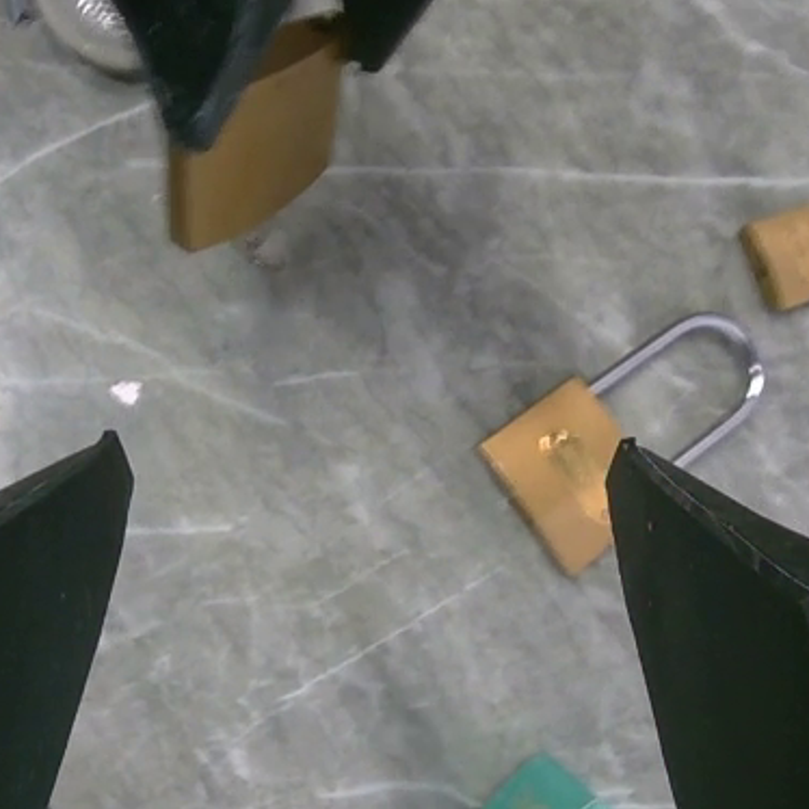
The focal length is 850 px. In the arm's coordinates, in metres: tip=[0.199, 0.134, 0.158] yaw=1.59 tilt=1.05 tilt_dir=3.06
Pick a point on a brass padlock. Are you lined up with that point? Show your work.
Brass padlock: at (799, 264)
Going straight down, the gripper lands at: (306, 488)
Offset right in the picture ~ 0.188 m
Offset up in the picture ~ 0.086 m
Picture right, in the arm's axes = (cos(yaw), sin(yaw)) = (cos(1.59), sin(1.59)) = (-0.019, 1.000)
Picture up, in the arm's axes = (-sin(yaw), cos(yaw)) = (-1.000, -0.019)
Move = offset right * picture right + offset up * picture up = 0.188 * (-0.019, 1.000) + 0.086 * (-1.000, -0.019) = (-0.090, 0.186) m
New position = tip + move = (0.199, 0.134) + (-0.090, 0.186) = (0.109, 0.320) m
Length of the move = sqrt((-0.090)**2 + 0.186**2) = 0.207 m
Lined up (within 0.02 m)? 0.207 >= 0.02, so no
